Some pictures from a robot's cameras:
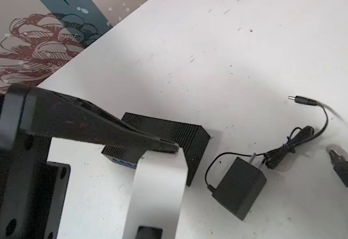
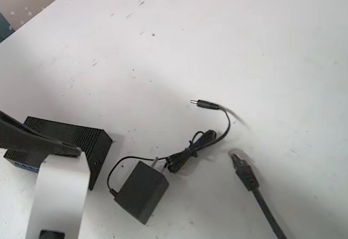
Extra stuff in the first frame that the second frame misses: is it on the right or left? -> Left.
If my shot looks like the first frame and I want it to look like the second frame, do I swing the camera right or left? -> Right.
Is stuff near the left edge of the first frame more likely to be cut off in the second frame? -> Yes.
